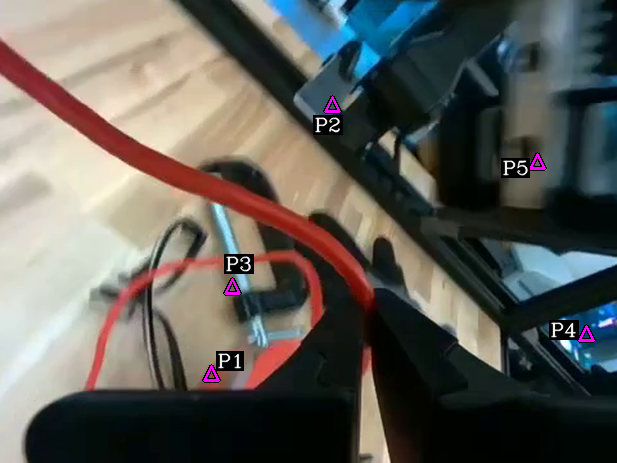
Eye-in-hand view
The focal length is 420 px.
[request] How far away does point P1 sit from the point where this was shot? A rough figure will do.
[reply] 0.28 meters
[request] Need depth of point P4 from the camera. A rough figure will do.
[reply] 2.53 meters
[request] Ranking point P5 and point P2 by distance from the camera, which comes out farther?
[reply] point P2
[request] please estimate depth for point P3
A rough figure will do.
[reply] 0.34 meters
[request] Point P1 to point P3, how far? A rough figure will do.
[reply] 0.08 meters
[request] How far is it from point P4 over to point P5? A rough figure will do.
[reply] 3.03 meters
